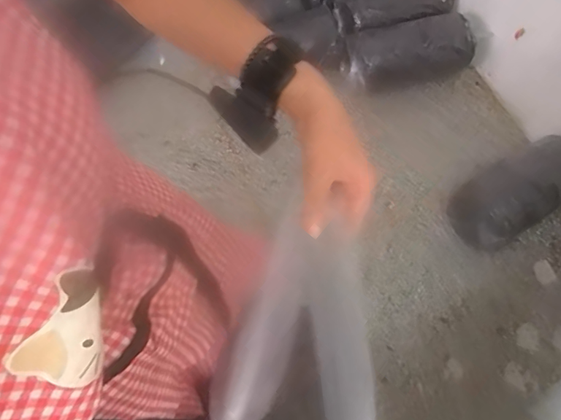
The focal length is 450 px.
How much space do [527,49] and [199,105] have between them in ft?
3.582

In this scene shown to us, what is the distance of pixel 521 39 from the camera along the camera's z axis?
4.299 ft

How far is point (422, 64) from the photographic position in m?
1.467

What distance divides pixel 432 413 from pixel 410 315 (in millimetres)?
241

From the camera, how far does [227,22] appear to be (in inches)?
14.74

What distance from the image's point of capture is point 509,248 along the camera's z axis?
1306mm

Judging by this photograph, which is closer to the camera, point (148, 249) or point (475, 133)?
point (148, 249)

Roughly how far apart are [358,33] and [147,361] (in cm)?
137.8

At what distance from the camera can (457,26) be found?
1432 millimetres

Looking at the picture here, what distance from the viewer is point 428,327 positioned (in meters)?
1.236

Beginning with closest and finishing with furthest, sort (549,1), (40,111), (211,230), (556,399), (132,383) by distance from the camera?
(40,111)
(132,383)
(211,230)
(556,399)
(549,1)

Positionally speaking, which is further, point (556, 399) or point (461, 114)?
point (461, 114)

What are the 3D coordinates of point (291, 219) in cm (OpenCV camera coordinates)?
(3.9, 2.5, 143.7)

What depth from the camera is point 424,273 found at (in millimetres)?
1293

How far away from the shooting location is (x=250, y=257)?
1.990 ft

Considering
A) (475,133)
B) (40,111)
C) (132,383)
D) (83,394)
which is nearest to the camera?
(40,111)

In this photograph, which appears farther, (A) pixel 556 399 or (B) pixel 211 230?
(A) pixel 556 399

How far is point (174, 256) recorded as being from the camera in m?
0.407

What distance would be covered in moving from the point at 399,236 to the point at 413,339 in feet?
0.984

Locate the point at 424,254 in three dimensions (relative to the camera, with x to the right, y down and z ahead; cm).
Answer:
(43.4, 13.1, 131.9)

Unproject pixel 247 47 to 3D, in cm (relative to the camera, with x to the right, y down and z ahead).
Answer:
(-2.7, -14.0, 37.7)

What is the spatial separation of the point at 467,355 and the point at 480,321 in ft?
0.339

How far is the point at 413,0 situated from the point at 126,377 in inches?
63.01
